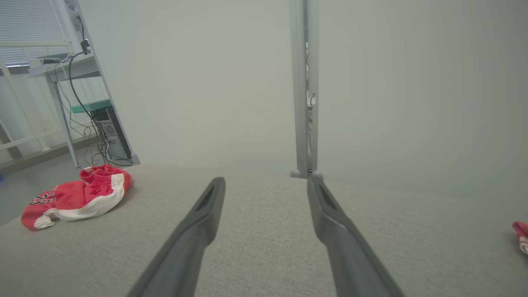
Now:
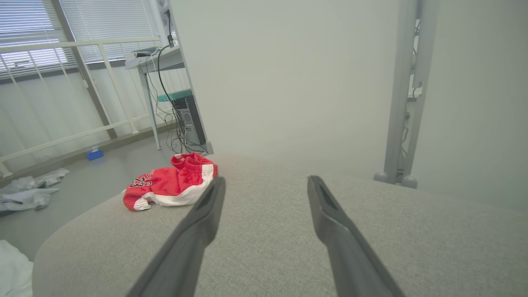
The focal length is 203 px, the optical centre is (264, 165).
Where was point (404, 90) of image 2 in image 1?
[304, 100]
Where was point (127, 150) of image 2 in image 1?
[35, 171]
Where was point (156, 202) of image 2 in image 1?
[61, 218]
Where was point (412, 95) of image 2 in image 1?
[310, 105]
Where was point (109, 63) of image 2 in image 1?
[8, 70]
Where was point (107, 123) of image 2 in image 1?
[7, 140]
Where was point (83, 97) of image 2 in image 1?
out of view
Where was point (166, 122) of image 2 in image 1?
[84, 136]
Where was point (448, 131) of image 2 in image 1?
[337, 132]
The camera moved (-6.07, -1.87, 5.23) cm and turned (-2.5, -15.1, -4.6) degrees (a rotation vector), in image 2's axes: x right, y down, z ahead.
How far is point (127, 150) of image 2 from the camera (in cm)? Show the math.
Same point in image 1: (35, 171)
Lens distortion: too large to triangulate
Depth: about 212.0 cm
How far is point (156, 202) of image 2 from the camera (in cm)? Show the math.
Same point in image 1: (61, 218)
Lens distortion: too large to triangulate
Depth: about 39.1 cm
